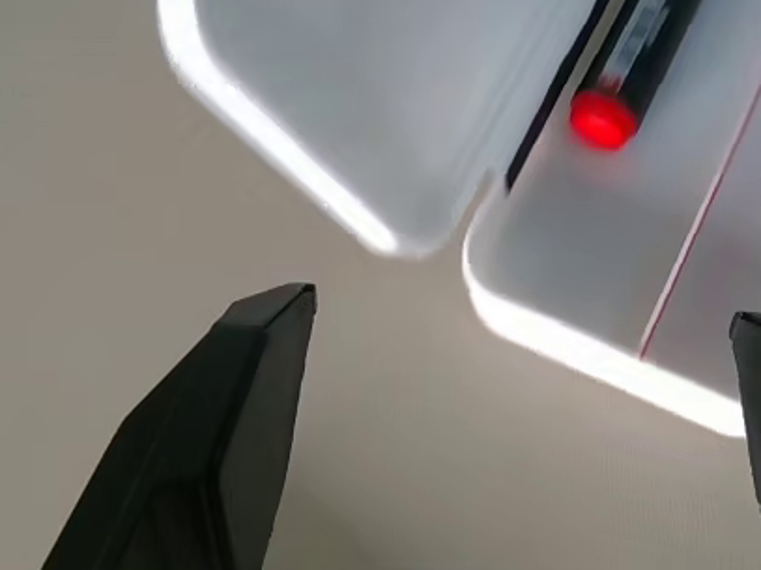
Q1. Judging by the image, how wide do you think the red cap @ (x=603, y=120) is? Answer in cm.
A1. 1.2 cm

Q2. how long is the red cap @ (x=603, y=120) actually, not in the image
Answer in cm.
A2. 1.7 cm

